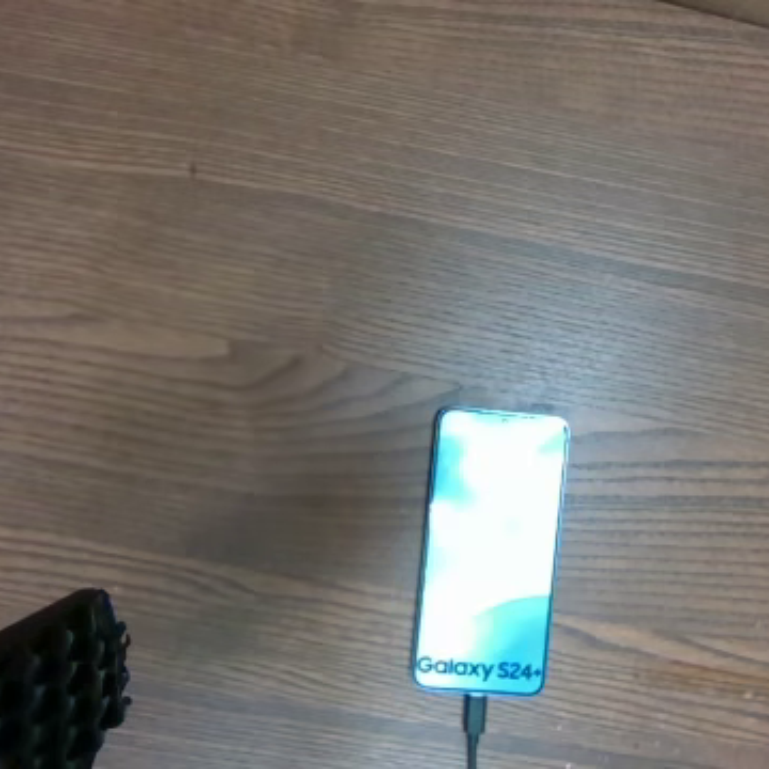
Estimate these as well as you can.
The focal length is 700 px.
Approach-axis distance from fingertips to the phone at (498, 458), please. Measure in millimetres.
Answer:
Around 264 millimetres.
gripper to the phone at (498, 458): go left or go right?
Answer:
Right.
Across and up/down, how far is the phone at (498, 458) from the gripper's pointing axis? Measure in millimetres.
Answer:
Right: 20 millimetres / down: 137 millimetres.
